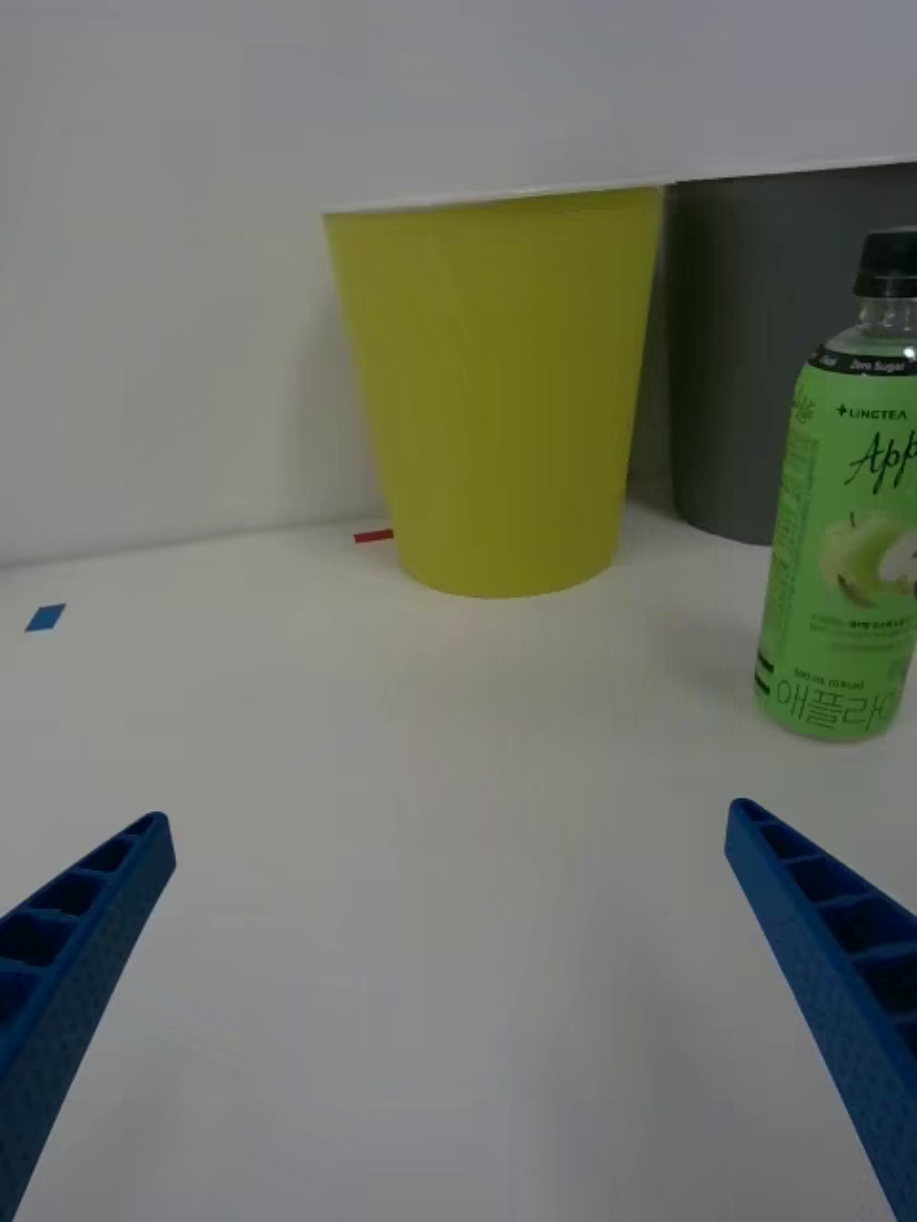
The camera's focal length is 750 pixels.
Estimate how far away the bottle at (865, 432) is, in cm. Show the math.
Physical span ≈ 20.3 cm
Edges: (824, 738), (893, 229)
Span in the image = sqrt((893 - 824)^2 + (738 - 229)^2) = 514 px
Depth = focal length * physical span / span in the image = 750 * 20.3 / 514 = 29.6 cm
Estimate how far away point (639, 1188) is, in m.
0.183
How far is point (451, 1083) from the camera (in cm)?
21.0
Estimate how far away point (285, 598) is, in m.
0.507
